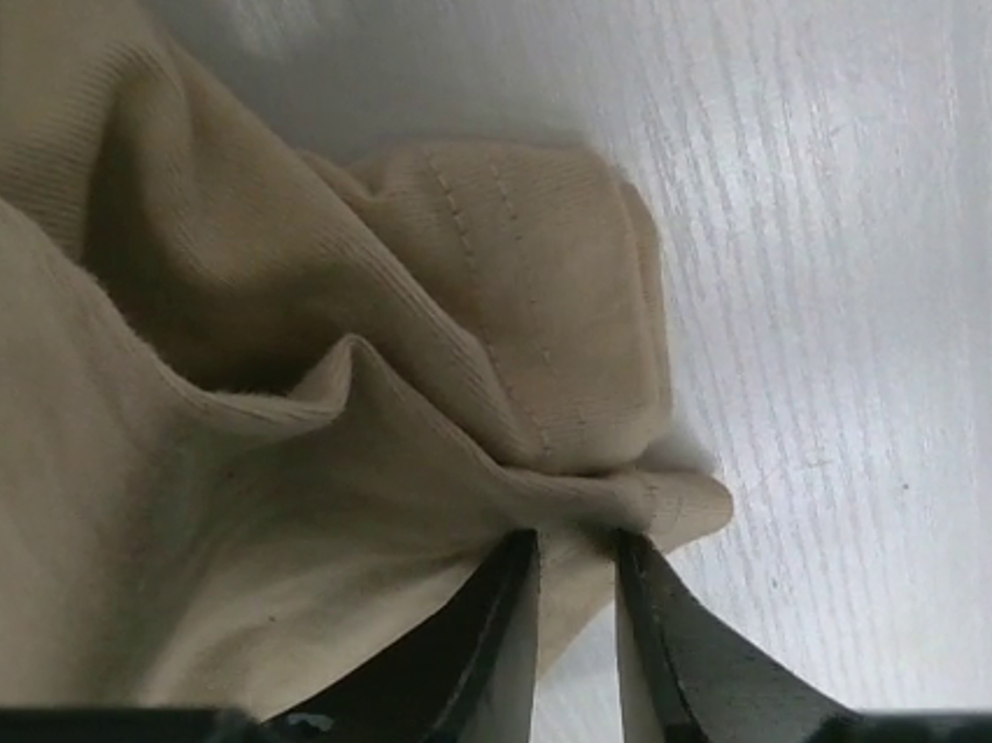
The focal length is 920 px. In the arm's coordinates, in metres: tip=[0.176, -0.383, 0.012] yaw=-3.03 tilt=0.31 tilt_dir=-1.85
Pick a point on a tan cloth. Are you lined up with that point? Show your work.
Tan cloth: at (185, 406)
Going straight down, the gripper lands at: (573, 548)
Gap right in the image ≈ -0.048 m
Gap up in the image ≈ 0.041 m
Image right, in the arm's axes = (cos(yaw), sin(yaw)) = (cos(-3.03), sin(-3.03)) = (-0.994, -0.111)
Image up, in the arm's axes = (-sin(yaw), cos(yaw)) = (0.111, -0.994)
Move = gap right * image right + gap up * image up = -0.048 * (-0.994, -0.111) + 0.041 * (0.111, -0.994) = (0.052, -0.035) m
New position = tip + move = (0.176, -0.383) + (0.052, -0.035) = (0.228, -0.418) m
Length of the move = sqrt(0.052^2 + (-0.035)^2) = 0.063 m
Lined up (within 0.02 m)? 0.063 >= 0.02, so no
